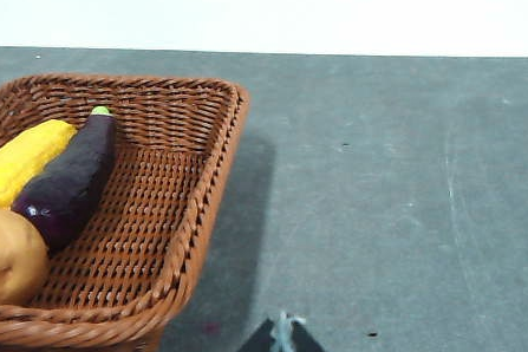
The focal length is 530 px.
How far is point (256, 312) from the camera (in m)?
0.308
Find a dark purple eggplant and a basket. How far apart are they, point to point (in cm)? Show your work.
Dark purple eggplant: pixel (60, 199), depth ~ 30.9 cm
Basket: pixel (121, 281), depth ~ 30.7 cm
Gap in the image plane ~ 5.9 cm
Depth gap = 30.9 - 30.7 = 0.2 cm
Total distance = sqrt(gap in the image plane**2 + depth gap**2) = sqrt(5.9**2 + 0.2**2) = 5.9 cm
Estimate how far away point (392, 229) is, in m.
0.381
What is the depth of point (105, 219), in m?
0.357
